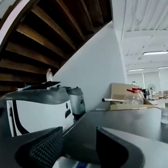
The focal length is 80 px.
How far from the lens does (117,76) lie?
1523 mm

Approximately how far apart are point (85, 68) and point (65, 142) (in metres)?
1.525

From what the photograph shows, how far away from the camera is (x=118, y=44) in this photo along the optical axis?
1.535m

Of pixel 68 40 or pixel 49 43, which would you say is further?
pixel 68 40

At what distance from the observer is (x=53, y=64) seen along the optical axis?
158.4 cm

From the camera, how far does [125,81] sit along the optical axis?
58.63 inches

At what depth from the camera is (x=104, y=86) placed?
5.158 ft

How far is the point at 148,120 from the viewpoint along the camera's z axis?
0.337m

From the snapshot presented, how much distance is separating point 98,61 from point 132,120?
1400mm

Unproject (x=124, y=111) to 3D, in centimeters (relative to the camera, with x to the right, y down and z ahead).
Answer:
(31.7, 21.0, 57.6)

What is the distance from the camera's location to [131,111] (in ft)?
1.763

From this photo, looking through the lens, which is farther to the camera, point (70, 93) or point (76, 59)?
point (76, 59)

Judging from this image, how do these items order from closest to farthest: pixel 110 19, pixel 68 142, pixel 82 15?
pixel 68 142 → pixel 82 15 → pixel 110 19

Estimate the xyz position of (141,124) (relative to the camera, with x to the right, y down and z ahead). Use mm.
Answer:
(276, 189, 314)

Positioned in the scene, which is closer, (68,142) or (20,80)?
(68,142)

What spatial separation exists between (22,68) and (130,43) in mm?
3296

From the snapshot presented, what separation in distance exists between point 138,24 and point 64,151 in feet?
9.006

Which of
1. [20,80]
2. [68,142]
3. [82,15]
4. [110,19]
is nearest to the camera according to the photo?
[68,142]

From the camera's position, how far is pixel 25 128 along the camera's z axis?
1.256 ft

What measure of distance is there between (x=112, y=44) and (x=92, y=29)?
52.0 centimetres

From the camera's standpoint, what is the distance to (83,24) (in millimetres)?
1288

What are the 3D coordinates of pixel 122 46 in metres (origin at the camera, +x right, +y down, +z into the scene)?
(1.466, -1.445, 2.775)

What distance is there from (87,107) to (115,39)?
1.554 m
